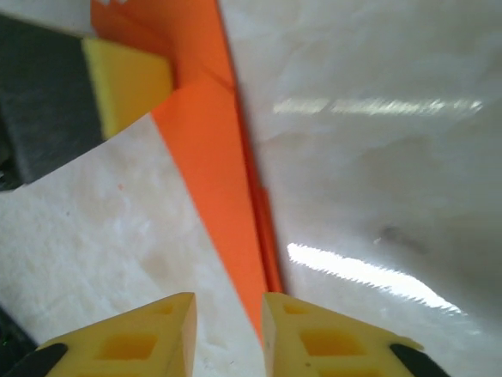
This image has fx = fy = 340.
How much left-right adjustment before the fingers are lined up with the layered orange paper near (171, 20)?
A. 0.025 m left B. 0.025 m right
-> A
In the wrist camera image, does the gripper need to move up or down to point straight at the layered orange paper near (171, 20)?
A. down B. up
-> B
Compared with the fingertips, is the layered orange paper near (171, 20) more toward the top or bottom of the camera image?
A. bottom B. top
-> B
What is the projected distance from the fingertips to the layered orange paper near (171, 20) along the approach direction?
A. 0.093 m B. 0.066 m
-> A
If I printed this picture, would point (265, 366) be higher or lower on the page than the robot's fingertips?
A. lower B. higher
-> A
